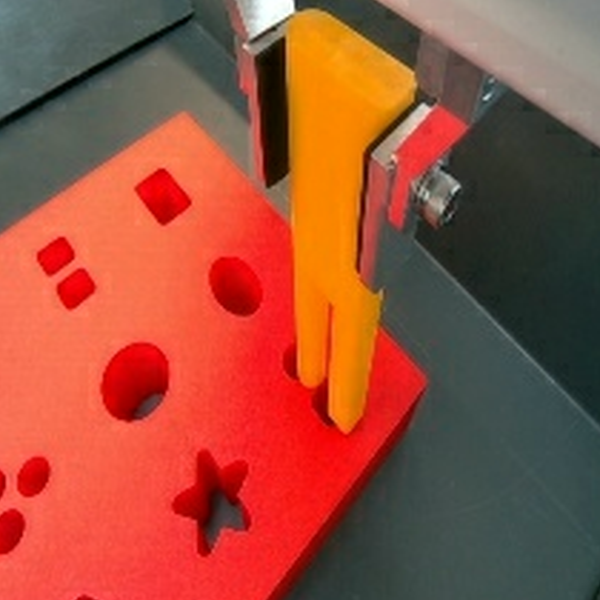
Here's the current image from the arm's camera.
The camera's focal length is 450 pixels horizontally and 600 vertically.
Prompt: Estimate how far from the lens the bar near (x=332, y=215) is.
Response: Close to 14.5 centimetres.

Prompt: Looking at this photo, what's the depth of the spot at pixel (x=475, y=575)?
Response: The camera is 25.1 centimetres from the spot at pixel (x=475, y=575).

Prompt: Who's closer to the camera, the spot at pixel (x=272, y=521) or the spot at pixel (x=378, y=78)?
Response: It looks like the spot at pixel (x=378, y=78) is nearer.

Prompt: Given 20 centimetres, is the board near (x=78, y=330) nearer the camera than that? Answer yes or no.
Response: no

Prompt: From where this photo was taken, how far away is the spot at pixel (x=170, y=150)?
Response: Estimated at 31.5 centimetres.

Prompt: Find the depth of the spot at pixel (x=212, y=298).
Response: It's roughly 26.4 centimetres from the lens.

